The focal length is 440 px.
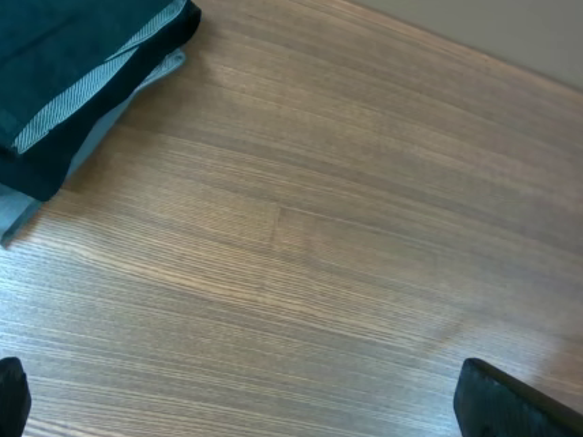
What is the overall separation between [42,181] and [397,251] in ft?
1.061

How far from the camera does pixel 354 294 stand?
419 millimetres

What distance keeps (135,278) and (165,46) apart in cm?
20.3

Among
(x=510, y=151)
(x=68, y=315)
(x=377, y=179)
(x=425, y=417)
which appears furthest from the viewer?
(x=510, y=151)

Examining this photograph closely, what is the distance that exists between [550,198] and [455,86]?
16.8cm

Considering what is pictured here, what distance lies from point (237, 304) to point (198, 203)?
97 millimetres

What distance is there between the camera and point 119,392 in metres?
0.328

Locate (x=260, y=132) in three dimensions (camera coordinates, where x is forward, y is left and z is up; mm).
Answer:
(440, 31, 85)

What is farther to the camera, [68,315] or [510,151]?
[510,151]

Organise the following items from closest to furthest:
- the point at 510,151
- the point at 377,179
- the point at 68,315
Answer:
the point at 68,315
the point at 377,179
the point at 510,151

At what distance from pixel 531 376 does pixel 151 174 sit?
0.414 metres

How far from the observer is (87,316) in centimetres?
33.7

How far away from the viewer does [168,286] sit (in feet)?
1.198

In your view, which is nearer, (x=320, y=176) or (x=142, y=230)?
(x=142, y=230)

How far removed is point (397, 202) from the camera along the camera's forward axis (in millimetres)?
466

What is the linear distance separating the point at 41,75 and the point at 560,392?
533mm

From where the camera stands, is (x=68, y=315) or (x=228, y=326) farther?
(x=228, y=326)

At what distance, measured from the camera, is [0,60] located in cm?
25.2

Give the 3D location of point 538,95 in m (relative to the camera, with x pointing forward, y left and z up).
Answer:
(0.582, -0.305, 0.152)

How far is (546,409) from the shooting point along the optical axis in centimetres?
7.4

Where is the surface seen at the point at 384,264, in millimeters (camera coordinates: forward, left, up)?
(439, -89, -45)

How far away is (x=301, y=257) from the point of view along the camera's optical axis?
41.3 centimetres

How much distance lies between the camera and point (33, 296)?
328mm
